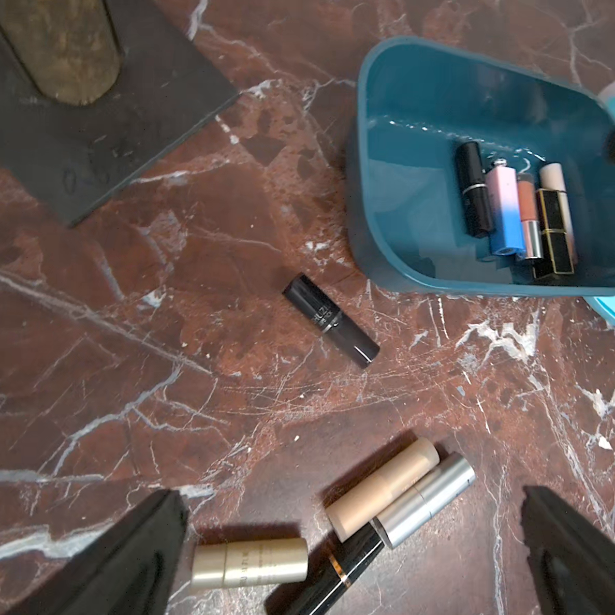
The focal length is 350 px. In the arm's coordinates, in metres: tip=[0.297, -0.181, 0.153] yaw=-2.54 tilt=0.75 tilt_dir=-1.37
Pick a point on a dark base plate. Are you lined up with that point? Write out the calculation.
Dark base plate: pixel (74, 151)
Spot straight below the gripper: (275, 437)
Offset right in the image ≈ -0.130 m
Offset up in the image ≈ 0.164 m
Image right, in the arm's axes = (cos(yaw), sin(yaw)) = (cos(-2.54), sin(-2.54)) = (-0.824, -0.566)
Image up, in the arm's axes = (-sin(yaw), cos(yaw)) = (0.566, -0.824)
Move = offset right × image right + offset up × image up = -0.130 × (-0.824, -0.566) + 0.164 × (0.566, -0.824) = (0.200, -0.062) m
Target = tip + move = (0.297, -0.181) + (0.200, -0.062) = (0.497, -0.243) m
Distance to move = √(0.200² + (-0.062)²) = 0.209 m
Lined up (within 0.02 m)? 0.209 ≥ 0.02, so no
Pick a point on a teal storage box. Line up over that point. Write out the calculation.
Teal storage box: pixel (437, 96)
Spot straight below the gripper: (275, 437)
Offset right in the image ≈ 0.112 m
Offset up in the image ≈ 0.245 m
Image right, in the arm's axes = (cos(yaw), sin(yaw)) = (cos(-2.54), sin(-2.54)) = (-0.824, -0.566)
Image up, in the arm's axes = (-sin(yaw), cos(yaw)) = (0.566, -0.824)
Move = offset right × image right + offset up × image up = 0.112 × (-0.824, -0.566) + 0.245 × (0.566, -0.824) = (0.046, -0.265) m
Target = tip + move = (0.297, -0.181) + (0.046, -0.265) = (0.343, -0.446) m
Distance to move = √(0.046² + (-0.265)²) = 0.269 m
Already lined up (within 0.02 m)? 0.269 ≥ 0.02, so no
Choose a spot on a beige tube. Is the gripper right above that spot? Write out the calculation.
Beige tube: pixel (364, 501)
Spot straight below the gripper: (275, 437)
Offset right in the image ≈ 0.056 m
Offset up in the image ≈ -0.036 m
Image right, in the arm's axes = (cos(yaw), sin(yaw)) = (cos(-2.54), sin(-2.54)) = (-0.824, -0.566)
Image up, in the arm's axes = (-sin(yaw), cos(yaw)) = (0.566, -0.824)
Move = offset right × image right + offset up × image up = 0.056 × (-0.824, -0.566) + (-0.036) × (0.566, -0.824) = (-0.067, -0.002) m
Target = tip + move = (0.297, -0.181) + (-0.067, -0.002) = (0.230, -0.183) m
Distance to move = √((-0.067)² + (-0.002)²) = 0.067 m
Lined up (within 0.02 m)? 0.067 ≥ 0.02, so no
